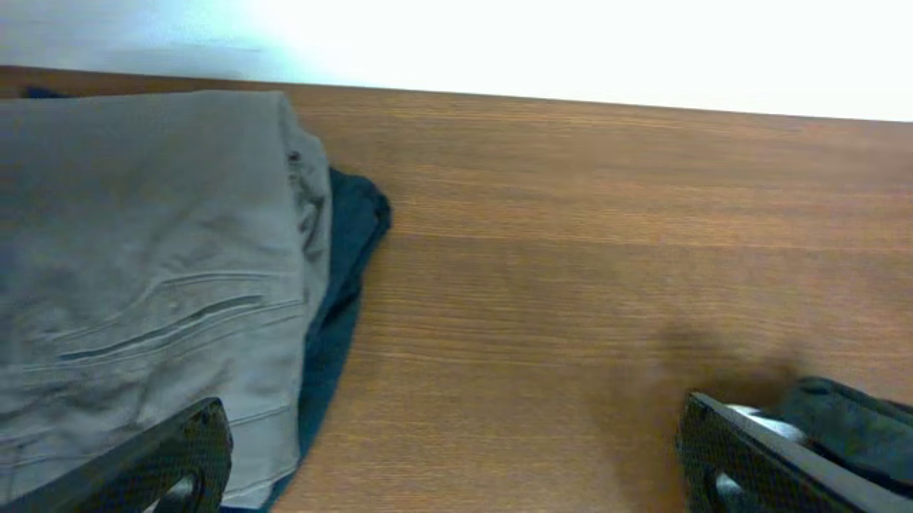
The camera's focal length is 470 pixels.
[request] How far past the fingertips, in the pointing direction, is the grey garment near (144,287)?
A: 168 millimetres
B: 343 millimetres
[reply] A: 168 millimetres
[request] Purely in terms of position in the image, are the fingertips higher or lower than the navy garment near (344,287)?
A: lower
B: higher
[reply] A: lower
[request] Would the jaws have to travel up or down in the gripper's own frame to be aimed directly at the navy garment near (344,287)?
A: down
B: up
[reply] A: down
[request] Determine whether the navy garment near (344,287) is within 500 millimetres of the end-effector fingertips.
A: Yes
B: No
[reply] A: Yes
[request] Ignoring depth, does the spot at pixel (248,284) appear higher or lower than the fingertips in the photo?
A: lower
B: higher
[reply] B: higher
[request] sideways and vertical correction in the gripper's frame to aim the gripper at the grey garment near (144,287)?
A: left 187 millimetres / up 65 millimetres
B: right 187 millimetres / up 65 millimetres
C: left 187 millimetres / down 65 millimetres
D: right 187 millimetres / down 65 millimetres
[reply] C: left 187 millimetres / down 65 millimetres
